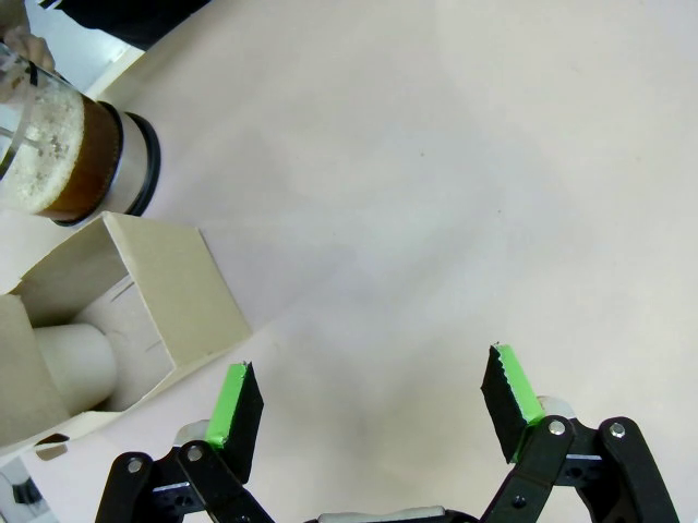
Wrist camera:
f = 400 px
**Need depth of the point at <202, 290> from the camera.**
216 mm

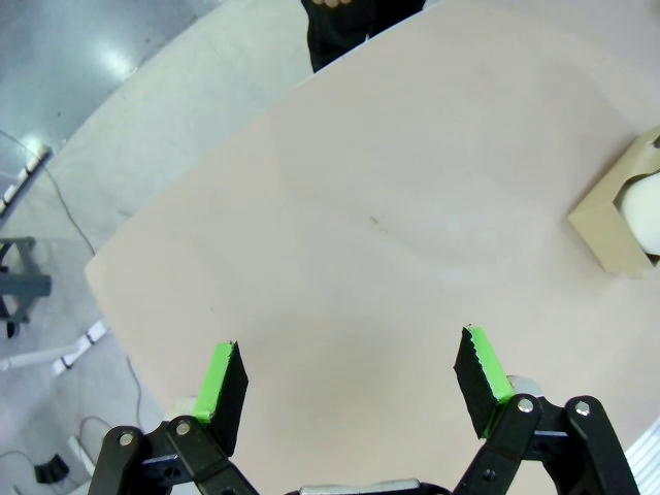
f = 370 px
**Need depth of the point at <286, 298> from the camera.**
381 mm

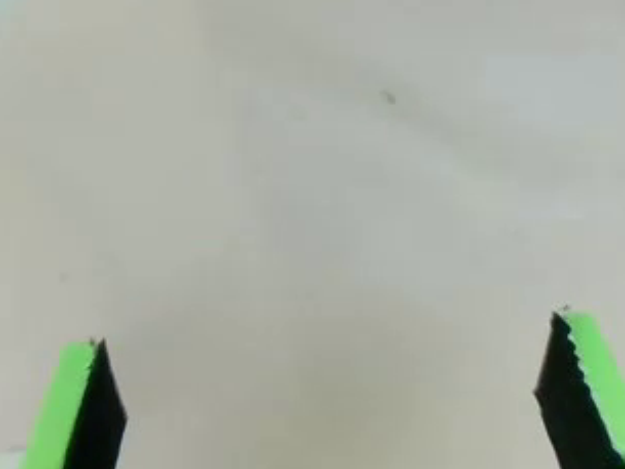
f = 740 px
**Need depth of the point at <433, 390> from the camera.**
367 mm

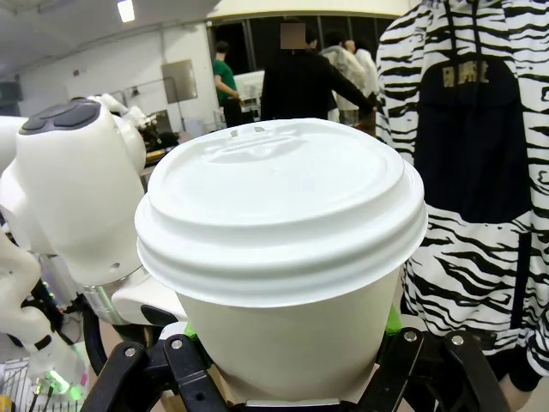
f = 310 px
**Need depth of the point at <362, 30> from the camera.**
6413 mm

